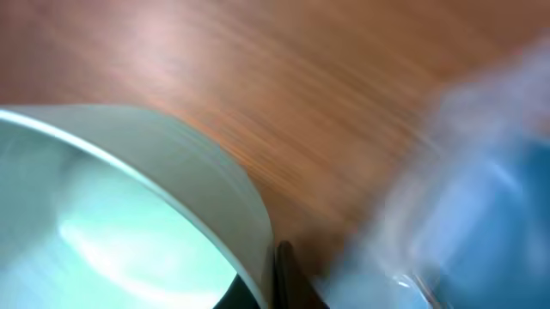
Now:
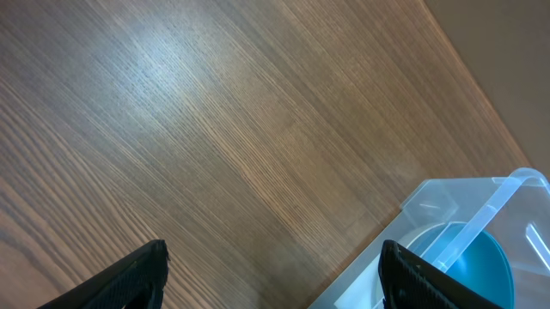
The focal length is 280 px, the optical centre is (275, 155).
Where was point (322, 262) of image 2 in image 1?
[338, 225]
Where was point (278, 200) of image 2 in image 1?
[267, 166]
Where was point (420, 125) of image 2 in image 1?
[437, 28]
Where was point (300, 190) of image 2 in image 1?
[291, 148]
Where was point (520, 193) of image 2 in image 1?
out of view
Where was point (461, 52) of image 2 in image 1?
out of view
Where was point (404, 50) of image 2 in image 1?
out of view
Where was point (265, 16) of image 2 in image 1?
out of view
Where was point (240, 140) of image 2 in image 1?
[204, 107]
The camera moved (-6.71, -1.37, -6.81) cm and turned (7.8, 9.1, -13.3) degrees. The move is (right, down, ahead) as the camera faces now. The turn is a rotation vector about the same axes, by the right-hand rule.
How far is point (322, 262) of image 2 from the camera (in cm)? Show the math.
In image 1: (338, 225)
Lens distortion: small
Corrected for the turn = (338, 225) rotated by (-7.8, -9.1, 13.3) degrees = (272, 273)
Disparity in x = 272 - 322 = -50 px
Pixels from centre = 272 - 275 = -3 px
Depth = (focal length · move right - pixels from centre · move ahead) / disparity = (280 · (-6.71) - (-3) · (-6.81)) / (-50) = (-1878.8 - 20.43) / (-50) = -1899.23 / (-50) = 38.0 cm
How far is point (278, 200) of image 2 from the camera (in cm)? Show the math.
In image 1: (267, 166)
Lens distortion: small
Corrected for the turn = (267, 166) rotated by (-7.8, -9.1, 13.3) degrees = (215, 197)
Disparity in x = 215 - 278 = -63 px
Pixels from centre = 215 - 275 = -60 px
Depth = (focal length · move right - pixels from centre · move ahead) / disparity = (280 · (-6.71) - (-60) · (-6.81)) / (-63) = (-1878.8 - 408.6) / (-63) = -2287.4 / (-63) = 36.3 cm
